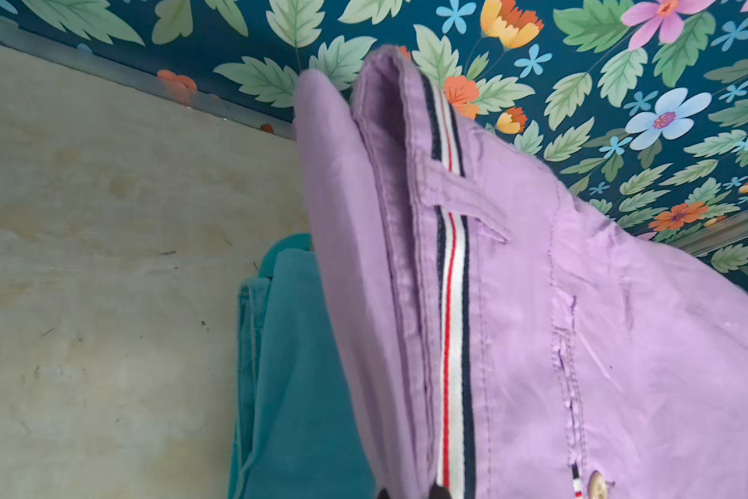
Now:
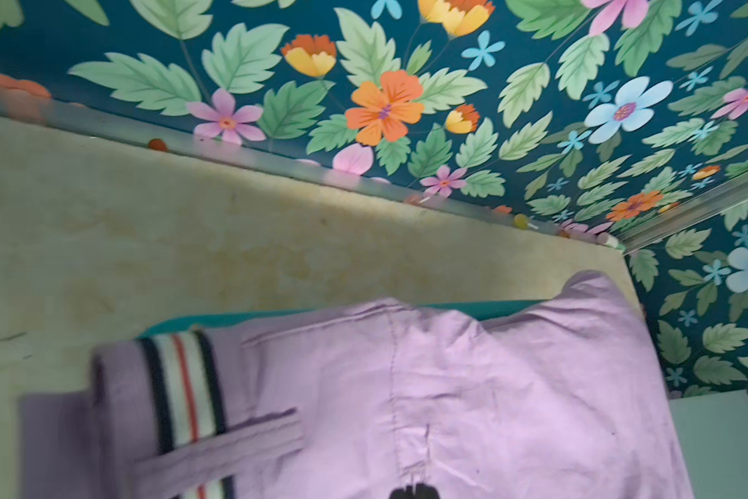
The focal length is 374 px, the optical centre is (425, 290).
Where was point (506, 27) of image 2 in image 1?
[554, 41]
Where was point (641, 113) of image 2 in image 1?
[681, 122]
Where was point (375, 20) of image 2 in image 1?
[445, 35]
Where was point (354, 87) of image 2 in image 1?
hidden
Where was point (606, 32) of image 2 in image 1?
[644, 47]
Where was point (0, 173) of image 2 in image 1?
[166, 139]
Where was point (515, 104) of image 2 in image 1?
[560, 109]
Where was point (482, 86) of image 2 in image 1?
[531, 91]
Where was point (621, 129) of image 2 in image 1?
[662, 137]
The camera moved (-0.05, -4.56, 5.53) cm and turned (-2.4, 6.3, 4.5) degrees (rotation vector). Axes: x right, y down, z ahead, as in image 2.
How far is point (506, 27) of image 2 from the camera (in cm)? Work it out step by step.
In image 1: (554, 41)
Lens distortion: small, but non-square pixels can throw off triangulation
Estimated depth ~ 29.5 cm
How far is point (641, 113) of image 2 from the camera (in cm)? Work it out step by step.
In image 1: (681, 122)
Lens distortion: small, but non-square pixels can throw off triangulation
Estimated depth ~ 42.1 cm
